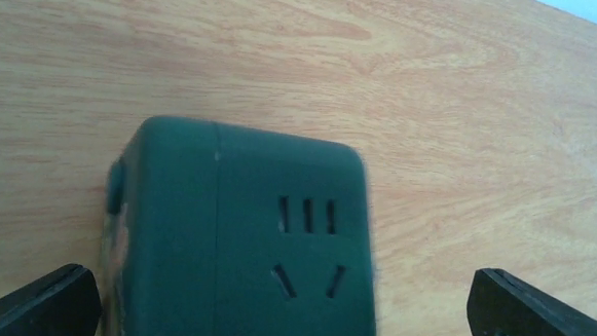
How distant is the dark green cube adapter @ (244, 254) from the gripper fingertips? Distance is 22 millimetres.
